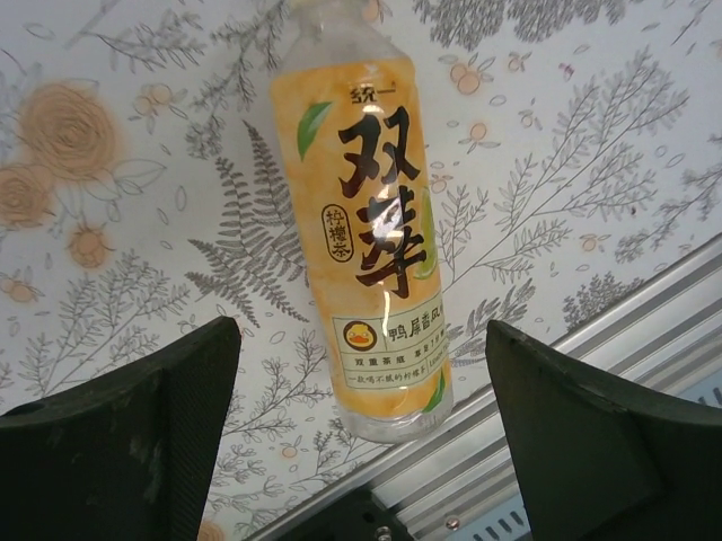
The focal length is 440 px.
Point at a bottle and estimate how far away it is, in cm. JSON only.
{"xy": [344, 96], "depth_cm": 15.9}
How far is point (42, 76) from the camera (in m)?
0.20
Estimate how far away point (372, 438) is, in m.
0.22
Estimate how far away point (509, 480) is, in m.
0.31
